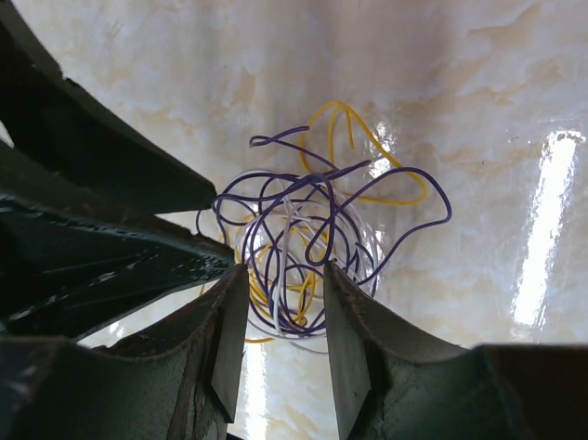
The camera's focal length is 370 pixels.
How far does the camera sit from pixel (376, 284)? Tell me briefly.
Roughly 21.9 cm.
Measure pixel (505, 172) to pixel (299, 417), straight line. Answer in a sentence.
I get 21.9 cm.
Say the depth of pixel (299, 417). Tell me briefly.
Close to 27.0 cm.
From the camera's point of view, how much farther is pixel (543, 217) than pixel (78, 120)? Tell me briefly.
3.6 cm behind.
